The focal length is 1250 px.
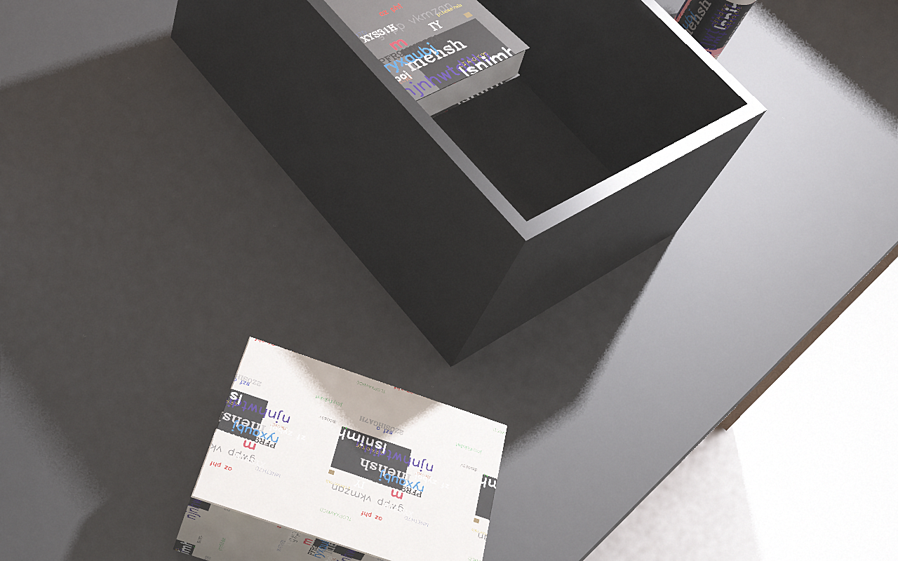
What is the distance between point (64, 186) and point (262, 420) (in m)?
0.29

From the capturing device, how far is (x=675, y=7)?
1.36 meters

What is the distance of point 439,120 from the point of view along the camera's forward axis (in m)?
1.17

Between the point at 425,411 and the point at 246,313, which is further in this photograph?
the point at 246,313

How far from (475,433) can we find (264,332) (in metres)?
0.20

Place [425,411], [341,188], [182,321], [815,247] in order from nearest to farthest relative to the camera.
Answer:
1. [425,411]
2. [182,321]
3. [341,188]
4. [815,247]

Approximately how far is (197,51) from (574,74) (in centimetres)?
34.9

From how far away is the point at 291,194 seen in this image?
1.06 m

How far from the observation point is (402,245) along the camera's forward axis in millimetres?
991

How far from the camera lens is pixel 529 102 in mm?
1220

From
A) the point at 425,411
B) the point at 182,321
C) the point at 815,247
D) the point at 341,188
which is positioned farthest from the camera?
the point at 815,247

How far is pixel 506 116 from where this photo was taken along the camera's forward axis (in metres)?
1.20

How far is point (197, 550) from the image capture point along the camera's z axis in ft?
2.75

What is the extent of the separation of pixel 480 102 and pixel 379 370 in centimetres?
33.3

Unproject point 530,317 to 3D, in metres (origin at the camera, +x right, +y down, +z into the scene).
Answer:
(0.068, 0.031, 1.057)

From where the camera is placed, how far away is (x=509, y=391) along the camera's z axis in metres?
1.01

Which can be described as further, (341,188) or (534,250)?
(341,188)

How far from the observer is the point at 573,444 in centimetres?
100.2

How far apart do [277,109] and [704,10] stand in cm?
46.4

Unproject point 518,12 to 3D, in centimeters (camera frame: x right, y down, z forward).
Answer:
(6.7, -25.7, 120.3)

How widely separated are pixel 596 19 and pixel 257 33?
314mm

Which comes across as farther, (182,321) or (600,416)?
(600,416)

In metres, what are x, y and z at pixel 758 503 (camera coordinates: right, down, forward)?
(0.509, 0.366, 2.056)
